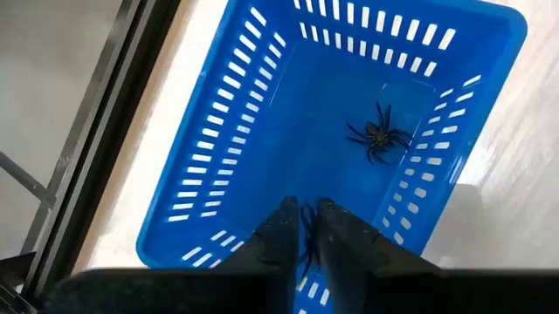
If I nudge the black spider at (381, 138) horizontally to decrease its separation from the gripper, does it move left or right?
Answer:
Left.
Looking at a transparency of this image from the side where it reads correctly, is the black spider at (381, 138) to the left or right?
Answer:
Right.
